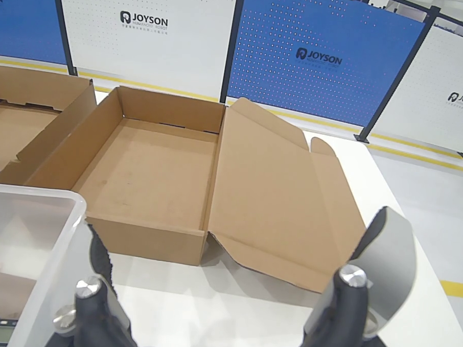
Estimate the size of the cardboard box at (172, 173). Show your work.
Real span: about 48.2 cm
Edge pixels: (53, 151), (358, 209)
Apparent span = sqrt((358 - 53)^2 + (209 - 151)^2) = 310 px
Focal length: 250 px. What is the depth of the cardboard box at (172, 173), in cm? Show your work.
Distance from the camera = focal length * real span / apparent span = 250 * 48.2 / 310 = 38.9 cm
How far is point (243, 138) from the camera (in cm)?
41.9
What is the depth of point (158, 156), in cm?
43.8
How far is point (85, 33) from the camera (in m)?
2.067
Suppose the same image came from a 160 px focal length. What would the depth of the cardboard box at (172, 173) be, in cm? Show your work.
Distance from the camera = focal length * real span / apparent span = 160 * 48.2 / 310 = 24.9 cm
